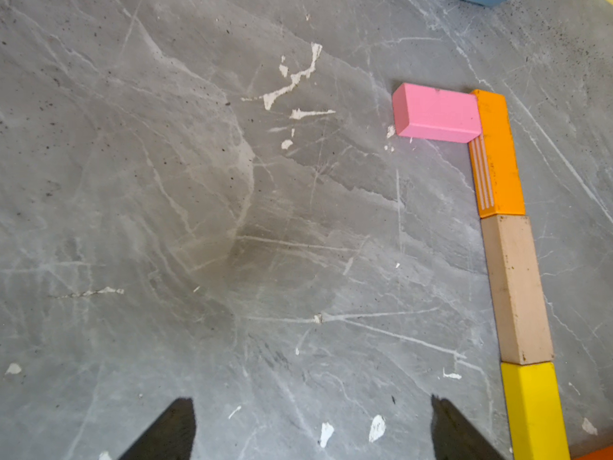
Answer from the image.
In this image, is the spot at pixel <494, 324> over 10 centimetres away from the camera? True or false?

True

In three-dimensional space, how far apart are the grey marble-patterned tabletop at <95, 207> and the yellow wooden block at <536, 434> in centimetres?

26.6 centimetres

From the camera, how far is the yellow wooden block at <536, 434> in centimetres?

18.4 centimetres

How far away from the viewer does the grey marble-patterned tabletop at <95, 207> sit in centimetres?

14.9 centimetres

What distance separates the light orange wooden block at <498, 153> from the camera in centimetres?

22.3 centimetres

The giraffe at <518, 306> or the spot at pixel <305, 414>, which one's closer?

The spot at pixel <305, 414>

